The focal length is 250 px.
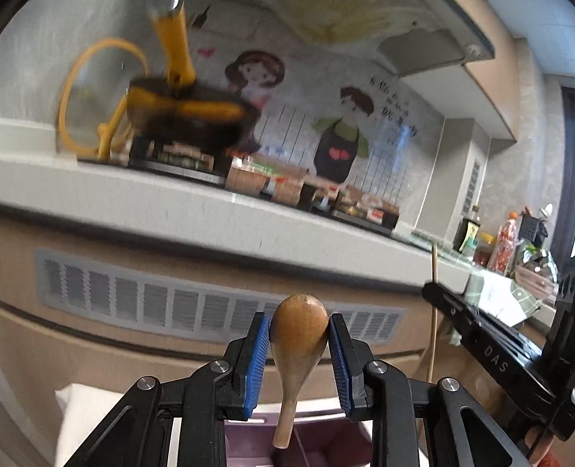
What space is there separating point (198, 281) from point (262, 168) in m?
0.62

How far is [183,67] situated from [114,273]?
282mm

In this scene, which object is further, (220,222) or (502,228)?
(502,228)

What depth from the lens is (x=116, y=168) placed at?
0.20 metres

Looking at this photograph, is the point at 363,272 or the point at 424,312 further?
the point at 424,312

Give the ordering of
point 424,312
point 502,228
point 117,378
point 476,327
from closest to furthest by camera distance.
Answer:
1. point 476,327
2. point 117,378
3. point 424,312
4. point 502,228

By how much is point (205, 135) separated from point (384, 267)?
0.37 metres

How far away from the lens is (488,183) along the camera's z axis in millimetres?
901

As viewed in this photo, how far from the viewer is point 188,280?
0.26m

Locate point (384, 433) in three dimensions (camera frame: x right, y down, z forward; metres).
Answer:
(0.023, 0.048, 0.042)

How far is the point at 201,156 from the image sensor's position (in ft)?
1.46

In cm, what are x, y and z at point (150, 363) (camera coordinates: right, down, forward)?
(-19.4, 17.5, 27.1)

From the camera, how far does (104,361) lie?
0.803 ft

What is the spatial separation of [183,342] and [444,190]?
1165 mm

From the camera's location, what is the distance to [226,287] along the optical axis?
27.9 centimetres

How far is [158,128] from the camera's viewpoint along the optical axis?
0.37 m

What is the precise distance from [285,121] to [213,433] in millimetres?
872

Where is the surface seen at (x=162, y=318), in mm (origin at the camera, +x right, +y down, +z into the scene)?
(-153, 100, 261)

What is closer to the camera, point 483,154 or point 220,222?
point 220,222

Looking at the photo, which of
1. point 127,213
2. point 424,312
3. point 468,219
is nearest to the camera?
point 127,213

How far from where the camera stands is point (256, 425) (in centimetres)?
21.5

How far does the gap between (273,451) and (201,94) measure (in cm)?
54.2

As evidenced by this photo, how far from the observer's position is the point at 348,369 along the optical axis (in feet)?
0.23
